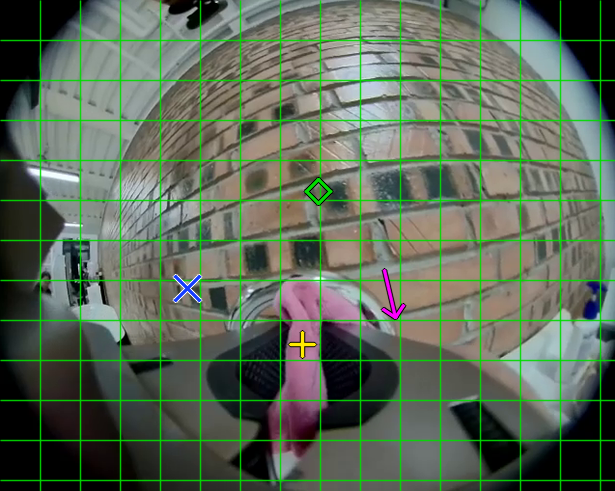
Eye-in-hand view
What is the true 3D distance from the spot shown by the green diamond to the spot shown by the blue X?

32.7 cm

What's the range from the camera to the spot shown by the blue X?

25.7 cm

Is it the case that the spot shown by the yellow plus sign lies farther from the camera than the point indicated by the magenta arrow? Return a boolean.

false

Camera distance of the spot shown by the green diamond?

18.0 cm

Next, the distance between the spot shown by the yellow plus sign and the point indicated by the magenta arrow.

14.3 cm

